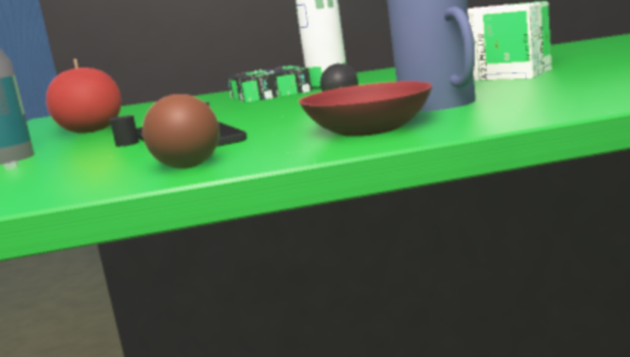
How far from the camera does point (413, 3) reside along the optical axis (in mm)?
659

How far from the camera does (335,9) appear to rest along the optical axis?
935 mm

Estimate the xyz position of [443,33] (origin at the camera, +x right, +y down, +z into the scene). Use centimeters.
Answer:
(11.8, -13.3, 66.2)

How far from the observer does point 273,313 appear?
147.0 centimetres

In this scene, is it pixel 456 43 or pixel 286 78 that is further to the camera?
pixel 286 78

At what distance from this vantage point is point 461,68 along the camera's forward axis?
67.5cm

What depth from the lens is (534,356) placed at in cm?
158.1

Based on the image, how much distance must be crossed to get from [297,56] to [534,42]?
0.64m

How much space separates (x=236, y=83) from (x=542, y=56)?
14.91 inches

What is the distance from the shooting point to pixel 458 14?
0.64 metres

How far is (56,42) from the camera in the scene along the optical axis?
4.288 feet

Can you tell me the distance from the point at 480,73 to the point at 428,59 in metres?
0.19

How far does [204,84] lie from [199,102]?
811mm

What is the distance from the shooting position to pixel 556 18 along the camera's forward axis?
4.655 ft

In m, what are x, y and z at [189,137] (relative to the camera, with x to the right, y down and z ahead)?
(-0.090, -0.029, 0.546)

